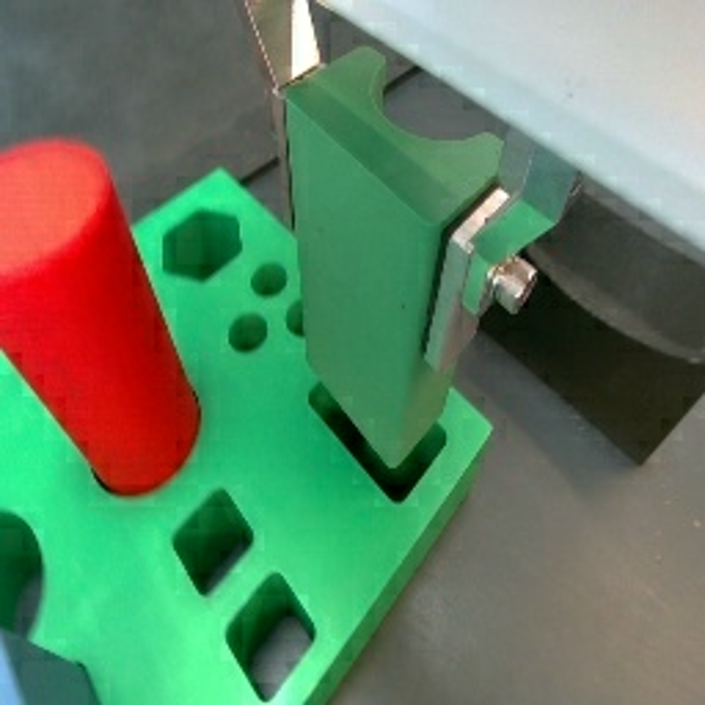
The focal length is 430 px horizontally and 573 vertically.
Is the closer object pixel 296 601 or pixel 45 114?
pixel 296 601

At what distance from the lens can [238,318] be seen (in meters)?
0.241

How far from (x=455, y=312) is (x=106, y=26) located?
13.21 inches

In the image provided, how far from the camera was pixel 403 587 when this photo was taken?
0.213 metres

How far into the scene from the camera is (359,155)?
0.115m

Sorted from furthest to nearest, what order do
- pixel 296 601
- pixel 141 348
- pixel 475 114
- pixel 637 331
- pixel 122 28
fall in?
pixel 475 114 → pixel 122 28 → pixel 637 331 → pixel 296 601 → pixel 141 348

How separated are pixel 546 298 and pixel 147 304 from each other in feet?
0.686

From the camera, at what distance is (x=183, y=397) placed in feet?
0.624

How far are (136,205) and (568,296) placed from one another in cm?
30.4

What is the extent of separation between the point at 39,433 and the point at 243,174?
22.6cm

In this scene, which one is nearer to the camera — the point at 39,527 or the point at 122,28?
the point at 39,527

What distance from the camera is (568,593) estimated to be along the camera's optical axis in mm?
216

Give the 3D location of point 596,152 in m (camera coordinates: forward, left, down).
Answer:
(0.063, -0.037, -0.023)

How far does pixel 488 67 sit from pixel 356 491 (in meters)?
0.148

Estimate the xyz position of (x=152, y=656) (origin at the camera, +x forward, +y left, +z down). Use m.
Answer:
(0.161, 0.072, 0.085)

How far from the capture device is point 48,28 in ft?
0.980

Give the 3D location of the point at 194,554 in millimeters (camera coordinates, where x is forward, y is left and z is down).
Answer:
(202, 71, 70)

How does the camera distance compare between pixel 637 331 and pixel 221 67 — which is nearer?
pixel 637 331

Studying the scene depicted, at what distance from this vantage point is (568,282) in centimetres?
30.8

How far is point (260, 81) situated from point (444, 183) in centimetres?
31.9

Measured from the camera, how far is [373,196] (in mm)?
115

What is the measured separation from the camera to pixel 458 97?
446 millimetres

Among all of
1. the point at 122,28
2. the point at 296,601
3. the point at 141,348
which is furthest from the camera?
the point at 122,28
